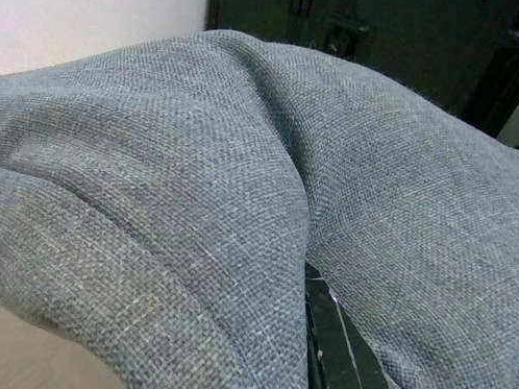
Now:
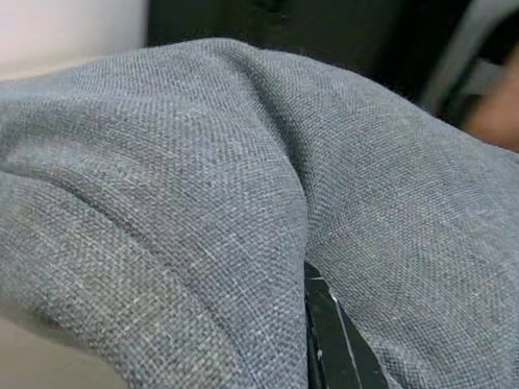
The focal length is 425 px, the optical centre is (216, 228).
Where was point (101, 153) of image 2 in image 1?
moved
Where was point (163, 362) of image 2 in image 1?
moved
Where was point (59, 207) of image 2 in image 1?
moved
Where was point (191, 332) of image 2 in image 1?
moved
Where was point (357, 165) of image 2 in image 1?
moved
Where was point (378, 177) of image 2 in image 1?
moved
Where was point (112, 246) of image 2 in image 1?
moved
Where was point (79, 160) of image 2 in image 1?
moved
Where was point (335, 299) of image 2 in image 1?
on the gripper
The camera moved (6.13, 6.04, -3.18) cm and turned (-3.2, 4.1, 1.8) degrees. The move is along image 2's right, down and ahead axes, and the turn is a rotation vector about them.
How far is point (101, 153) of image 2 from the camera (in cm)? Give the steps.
In image 1: it moved, so can't triangulate
Estimated depth ≈ 7.9 cm
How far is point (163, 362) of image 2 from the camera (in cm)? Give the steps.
In image 1: it moved, so can't triangulate
Estimated depth ≈ 5.8 cm
